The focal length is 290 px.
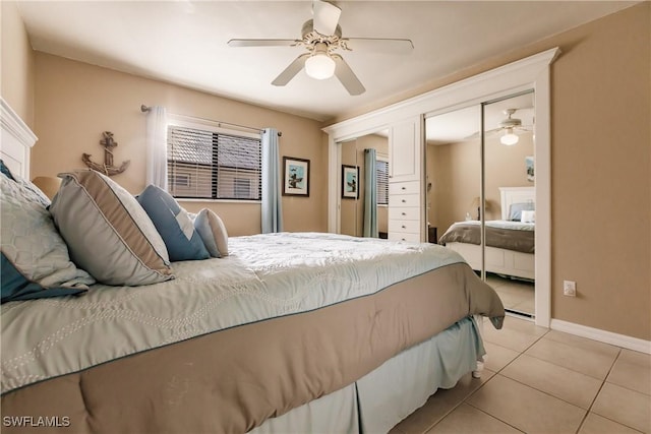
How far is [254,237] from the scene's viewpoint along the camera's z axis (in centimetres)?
229

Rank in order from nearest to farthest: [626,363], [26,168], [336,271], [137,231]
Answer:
[137,231]
[336,271]
[626,363]
[26,168]

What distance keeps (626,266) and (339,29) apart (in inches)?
108

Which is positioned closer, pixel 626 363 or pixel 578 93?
pixel 626 363

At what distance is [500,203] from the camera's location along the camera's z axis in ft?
9.14

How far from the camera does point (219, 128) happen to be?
3701 mm

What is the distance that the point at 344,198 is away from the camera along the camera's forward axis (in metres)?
4.54

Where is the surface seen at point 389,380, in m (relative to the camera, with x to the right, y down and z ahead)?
(0.27, 0.69, 1.21)

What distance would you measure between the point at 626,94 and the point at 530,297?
1.72 meters

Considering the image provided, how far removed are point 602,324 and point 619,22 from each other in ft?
7.41

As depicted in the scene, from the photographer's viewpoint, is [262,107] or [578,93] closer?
[578,93]

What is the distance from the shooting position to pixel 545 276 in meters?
2.46

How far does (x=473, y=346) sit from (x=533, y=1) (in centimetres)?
241

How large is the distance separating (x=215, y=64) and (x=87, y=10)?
1002 mm

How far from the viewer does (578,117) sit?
231 cm

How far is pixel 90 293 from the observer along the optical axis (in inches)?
29.5

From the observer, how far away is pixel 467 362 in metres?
1.57

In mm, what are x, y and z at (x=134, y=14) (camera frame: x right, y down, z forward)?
(-1455, -1544, 2205)

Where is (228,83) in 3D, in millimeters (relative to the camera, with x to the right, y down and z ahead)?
(-1128, -1548, 3357)

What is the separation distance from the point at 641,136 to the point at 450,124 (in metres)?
1.50

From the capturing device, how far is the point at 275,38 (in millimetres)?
2516

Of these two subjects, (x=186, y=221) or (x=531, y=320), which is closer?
(x=186, y=221)

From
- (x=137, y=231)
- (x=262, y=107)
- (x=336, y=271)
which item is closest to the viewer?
(x=137, y=231)
